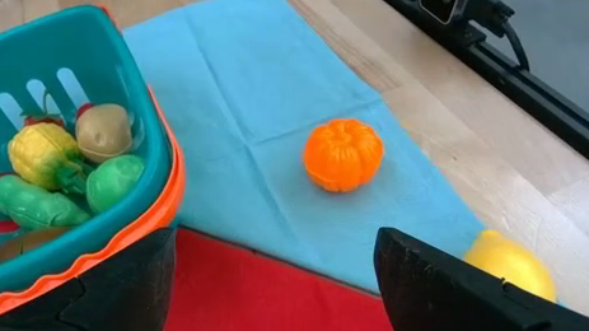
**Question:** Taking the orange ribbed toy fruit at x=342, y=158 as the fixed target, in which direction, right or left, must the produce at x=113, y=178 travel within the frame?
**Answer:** right

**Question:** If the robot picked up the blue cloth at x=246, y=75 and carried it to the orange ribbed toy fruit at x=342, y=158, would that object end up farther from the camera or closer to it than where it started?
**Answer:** closer

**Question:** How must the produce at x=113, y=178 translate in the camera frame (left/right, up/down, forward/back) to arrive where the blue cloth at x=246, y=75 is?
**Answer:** 8.7 centimetres to the right; 9.6 centimetres up; 11.9 centimetres forward

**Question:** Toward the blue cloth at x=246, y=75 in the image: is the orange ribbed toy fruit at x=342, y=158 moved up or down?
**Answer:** up

